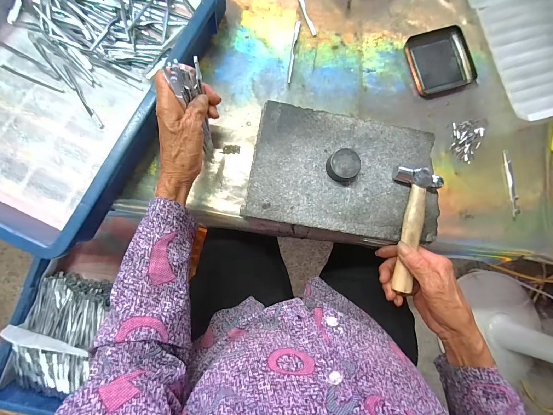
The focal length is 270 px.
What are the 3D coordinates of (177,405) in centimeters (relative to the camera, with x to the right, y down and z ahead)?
(-9.0, 17.9, 24.8)

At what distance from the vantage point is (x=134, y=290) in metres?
0.264

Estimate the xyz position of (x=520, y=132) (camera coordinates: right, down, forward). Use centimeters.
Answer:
(40.0, -12.3, 44.8)

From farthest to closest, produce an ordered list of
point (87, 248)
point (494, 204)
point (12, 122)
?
point (87, 248) > point (494, 204) > point (12, 122)

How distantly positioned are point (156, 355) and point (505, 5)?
2.520 ft

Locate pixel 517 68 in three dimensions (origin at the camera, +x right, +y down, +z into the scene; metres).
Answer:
(0.409, -0.236, 0.466)

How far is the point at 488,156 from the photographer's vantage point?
44.8 cm

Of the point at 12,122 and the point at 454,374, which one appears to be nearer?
the point at 454,374

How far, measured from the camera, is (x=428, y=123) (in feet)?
1.434

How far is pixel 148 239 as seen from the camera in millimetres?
279

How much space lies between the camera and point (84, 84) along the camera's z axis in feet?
1.267

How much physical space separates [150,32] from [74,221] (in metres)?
0.300

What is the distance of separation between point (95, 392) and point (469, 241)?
1.614 feet

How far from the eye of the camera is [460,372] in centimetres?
30.3

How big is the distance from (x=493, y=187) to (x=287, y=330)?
1.297ft

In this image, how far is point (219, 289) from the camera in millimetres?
473

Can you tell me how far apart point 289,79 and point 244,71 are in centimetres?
7.0

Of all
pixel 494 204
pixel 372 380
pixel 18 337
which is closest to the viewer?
pixel 372 380

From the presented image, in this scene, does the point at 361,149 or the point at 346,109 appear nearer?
the point at 361,149

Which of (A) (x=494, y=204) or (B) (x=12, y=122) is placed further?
(A) (x=494, y=204)

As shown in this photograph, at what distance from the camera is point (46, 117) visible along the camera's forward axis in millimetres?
376

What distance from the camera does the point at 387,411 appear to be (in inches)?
8.23

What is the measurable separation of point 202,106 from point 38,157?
0.796 feet
